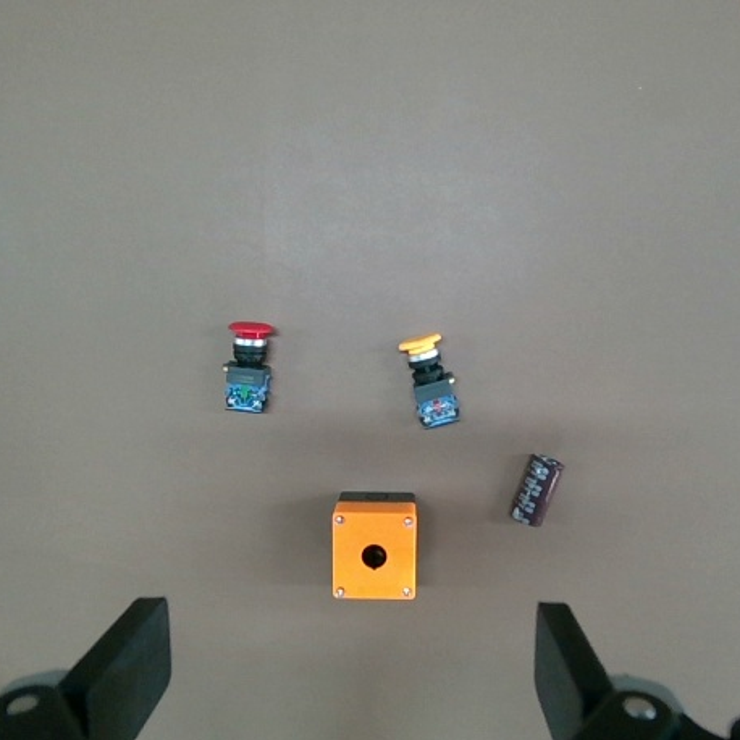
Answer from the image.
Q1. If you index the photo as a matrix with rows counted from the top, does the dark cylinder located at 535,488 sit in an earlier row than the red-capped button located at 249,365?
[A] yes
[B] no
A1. B

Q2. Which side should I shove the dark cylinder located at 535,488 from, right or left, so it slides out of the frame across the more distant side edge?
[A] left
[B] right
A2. B

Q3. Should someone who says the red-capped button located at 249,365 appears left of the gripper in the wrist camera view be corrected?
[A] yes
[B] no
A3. B

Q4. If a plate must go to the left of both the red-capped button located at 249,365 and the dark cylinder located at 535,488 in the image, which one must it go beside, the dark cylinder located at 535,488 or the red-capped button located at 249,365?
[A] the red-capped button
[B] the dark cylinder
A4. A

